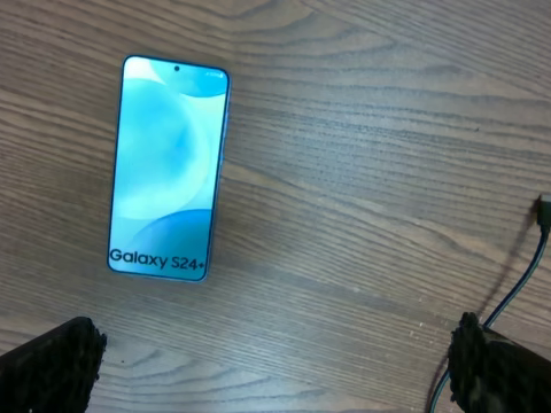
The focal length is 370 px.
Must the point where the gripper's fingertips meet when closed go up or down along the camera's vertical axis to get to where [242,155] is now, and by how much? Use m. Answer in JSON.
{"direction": "up", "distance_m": 0.072}

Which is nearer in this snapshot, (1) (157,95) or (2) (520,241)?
(1) (157,95)

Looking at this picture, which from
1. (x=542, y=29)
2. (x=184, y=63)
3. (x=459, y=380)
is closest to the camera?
(x=459, y=380)

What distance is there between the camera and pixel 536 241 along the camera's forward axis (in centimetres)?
30.7

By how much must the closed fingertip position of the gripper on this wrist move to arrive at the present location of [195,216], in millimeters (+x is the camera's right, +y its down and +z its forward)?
(-59, -27, 180)

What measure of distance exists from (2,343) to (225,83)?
266mm

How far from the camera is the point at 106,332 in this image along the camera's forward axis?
0.972ft

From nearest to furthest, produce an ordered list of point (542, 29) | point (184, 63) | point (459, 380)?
point (459, 380) → point (184, 63) → point (542, 29)

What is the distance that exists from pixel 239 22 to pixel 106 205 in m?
0.166

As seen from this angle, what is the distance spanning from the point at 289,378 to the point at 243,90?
23.6 centimetres

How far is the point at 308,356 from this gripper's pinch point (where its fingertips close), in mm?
235

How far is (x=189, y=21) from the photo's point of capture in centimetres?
26.3

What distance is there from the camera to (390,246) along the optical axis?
0.982 ft

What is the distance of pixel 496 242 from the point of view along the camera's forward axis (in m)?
0.305

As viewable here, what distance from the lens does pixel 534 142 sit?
29.4 cm

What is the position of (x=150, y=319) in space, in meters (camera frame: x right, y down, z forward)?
(-0.099, 0.090, 0.297)

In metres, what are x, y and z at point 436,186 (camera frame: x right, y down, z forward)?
(0.128, -0.016, 0.294)

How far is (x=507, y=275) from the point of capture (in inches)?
12.21

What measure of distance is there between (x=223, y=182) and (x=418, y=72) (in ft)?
0.555

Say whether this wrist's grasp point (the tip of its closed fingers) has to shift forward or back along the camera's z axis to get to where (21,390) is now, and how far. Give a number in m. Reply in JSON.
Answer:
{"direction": "back", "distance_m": 0.026}

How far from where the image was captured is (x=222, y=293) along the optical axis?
11.68 inches

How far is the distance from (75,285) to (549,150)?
0.391 metres

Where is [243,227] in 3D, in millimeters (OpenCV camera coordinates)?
(-24, 16, 289)

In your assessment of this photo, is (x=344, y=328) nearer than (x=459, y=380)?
No

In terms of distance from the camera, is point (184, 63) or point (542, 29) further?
point (542, 29)

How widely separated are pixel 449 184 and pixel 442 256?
2.35 inches

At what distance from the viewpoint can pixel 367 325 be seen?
309mm
